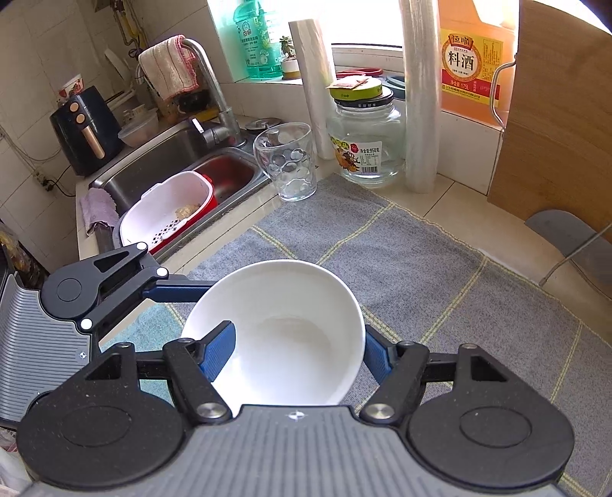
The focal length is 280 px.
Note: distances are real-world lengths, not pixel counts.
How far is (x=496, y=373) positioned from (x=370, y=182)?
365 mm

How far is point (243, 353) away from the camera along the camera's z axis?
0.528 feet

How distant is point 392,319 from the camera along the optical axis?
263 mm

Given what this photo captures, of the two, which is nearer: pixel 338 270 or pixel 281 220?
pixel 338 270

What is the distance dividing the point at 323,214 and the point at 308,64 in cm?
23.0

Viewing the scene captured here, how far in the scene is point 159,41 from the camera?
761 millimetres

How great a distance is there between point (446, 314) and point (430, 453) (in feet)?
0.809

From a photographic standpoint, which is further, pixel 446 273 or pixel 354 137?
pixel 354 137

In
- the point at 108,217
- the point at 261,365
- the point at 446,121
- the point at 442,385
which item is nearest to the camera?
the point at 261,365

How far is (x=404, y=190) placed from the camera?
1.266 feet

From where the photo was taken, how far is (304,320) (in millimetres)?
162

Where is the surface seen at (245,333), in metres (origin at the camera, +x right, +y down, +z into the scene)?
(-0.030, 0.044, 0.166)

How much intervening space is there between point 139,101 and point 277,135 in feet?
3.645

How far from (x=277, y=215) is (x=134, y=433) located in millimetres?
369

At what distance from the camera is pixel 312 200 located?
0.403m

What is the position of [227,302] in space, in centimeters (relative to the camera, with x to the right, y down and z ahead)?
(-4.0, 2.5, 16.4)

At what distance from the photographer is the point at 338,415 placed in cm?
5.5

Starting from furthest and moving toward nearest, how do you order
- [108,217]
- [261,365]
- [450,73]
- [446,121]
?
[108,217] → [446,121] → [450,73] → [261,365]

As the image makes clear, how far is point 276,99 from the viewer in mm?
589

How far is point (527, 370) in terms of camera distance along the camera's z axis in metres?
0.189

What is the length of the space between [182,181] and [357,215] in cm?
38.9

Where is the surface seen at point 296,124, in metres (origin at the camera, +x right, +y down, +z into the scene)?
(0.001, -0.194, 0.381)
